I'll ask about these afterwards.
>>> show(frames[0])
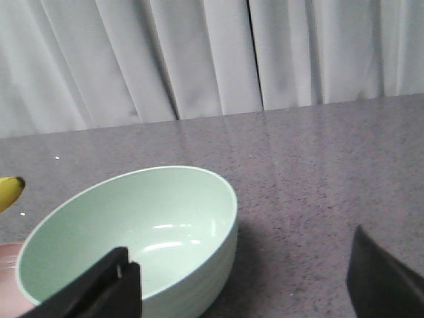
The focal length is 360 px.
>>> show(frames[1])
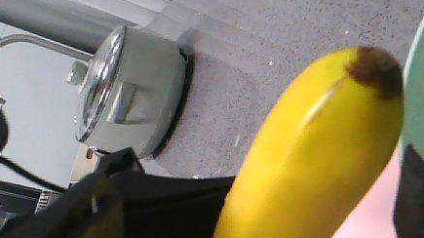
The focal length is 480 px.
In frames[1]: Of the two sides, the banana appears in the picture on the right.
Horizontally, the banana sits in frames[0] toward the left.
